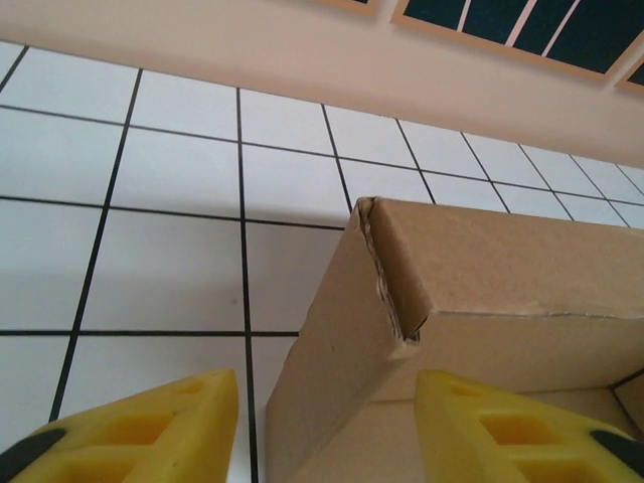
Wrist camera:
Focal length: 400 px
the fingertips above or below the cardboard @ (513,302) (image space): below
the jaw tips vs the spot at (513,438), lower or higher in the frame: higher
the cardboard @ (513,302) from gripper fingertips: 5.3 centimeters
